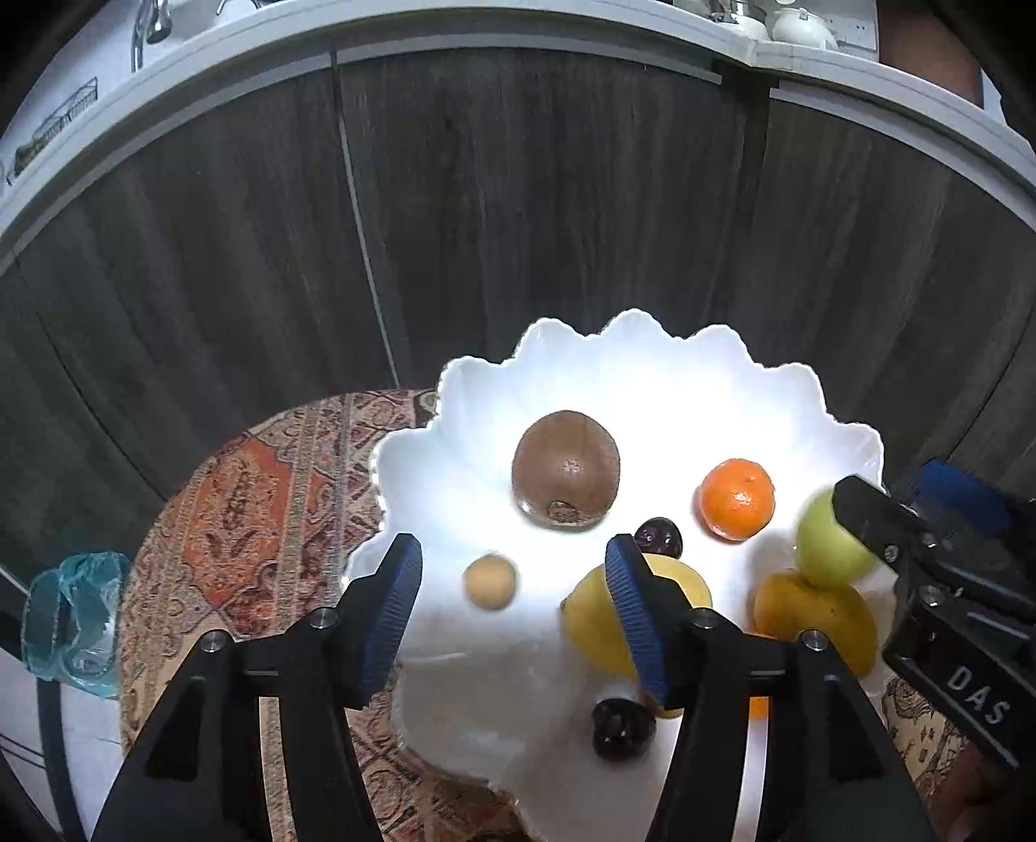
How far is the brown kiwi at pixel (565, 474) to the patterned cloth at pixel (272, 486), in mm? ~199 mm
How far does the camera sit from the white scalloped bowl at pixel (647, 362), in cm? ~24.3 cm
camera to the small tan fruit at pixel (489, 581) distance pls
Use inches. ~6.9 in
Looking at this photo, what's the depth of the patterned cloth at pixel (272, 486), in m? ~0.238 m
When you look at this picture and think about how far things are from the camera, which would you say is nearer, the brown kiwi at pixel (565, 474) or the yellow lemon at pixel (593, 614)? The yellow lemon
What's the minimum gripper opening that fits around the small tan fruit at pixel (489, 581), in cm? ~2.6 cm
